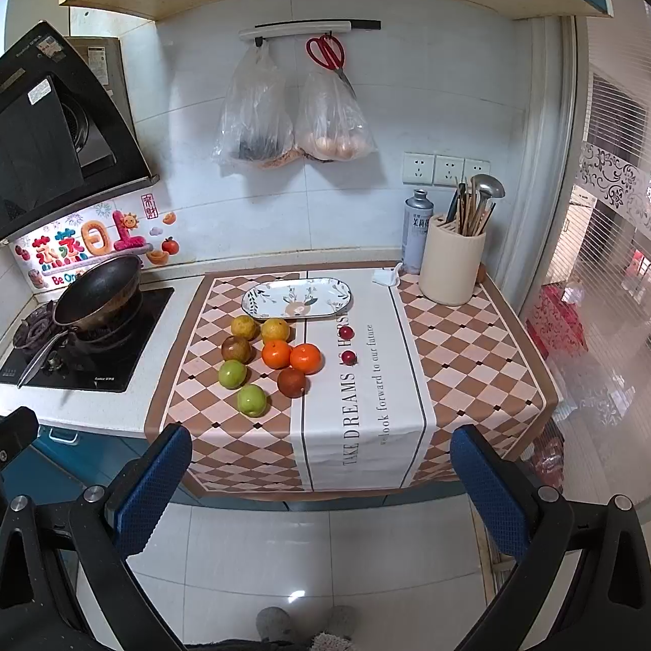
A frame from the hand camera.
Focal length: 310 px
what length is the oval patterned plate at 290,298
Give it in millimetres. 283 millimetres.
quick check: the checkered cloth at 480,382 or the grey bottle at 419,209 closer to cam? It looks like the checkered cloth is nearer.
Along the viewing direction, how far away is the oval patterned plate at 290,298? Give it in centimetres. Depth: 81.5 centimetres.
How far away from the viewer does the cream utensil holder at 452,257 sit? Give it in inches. The depth is 26.6 inches.
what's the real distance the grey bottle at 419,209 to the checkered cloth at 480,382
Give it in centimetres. Just about 46.4 centimetres.
